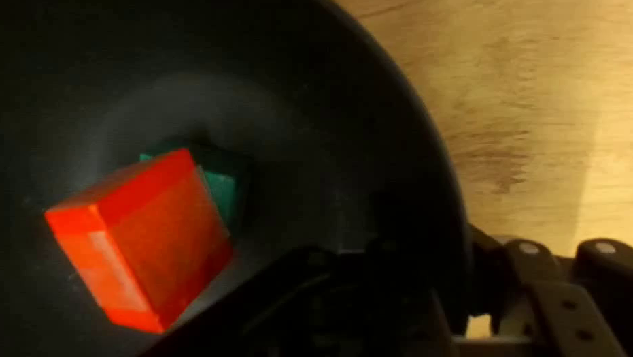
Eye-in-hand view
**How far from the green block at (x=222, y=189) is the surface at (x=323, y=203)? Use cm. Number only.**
4.0

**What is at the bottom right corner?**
It is part of a black gripper with screws in it.

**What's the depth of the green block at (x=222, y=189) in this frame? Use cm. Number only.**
17.7

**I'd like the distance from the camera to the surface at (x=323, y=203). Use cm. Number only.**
19.3

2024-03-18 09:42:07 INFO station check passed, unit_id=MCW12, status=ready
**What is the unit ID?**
MCW12

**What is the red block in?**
The red block is in a round black bowl.

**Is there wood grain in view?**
Yes, wood grain is visible on the surface.

